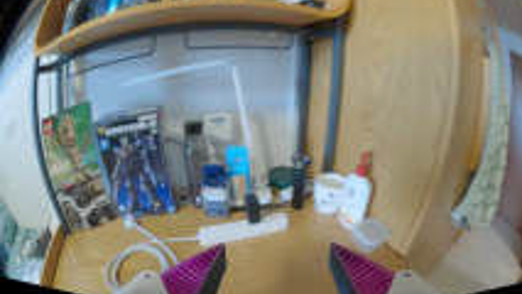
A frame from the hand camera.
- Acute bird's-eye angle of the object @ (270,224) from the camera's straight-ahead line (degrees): 73°
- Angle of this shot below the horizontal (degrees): 20°
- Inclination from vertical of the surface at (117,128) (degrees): 3°
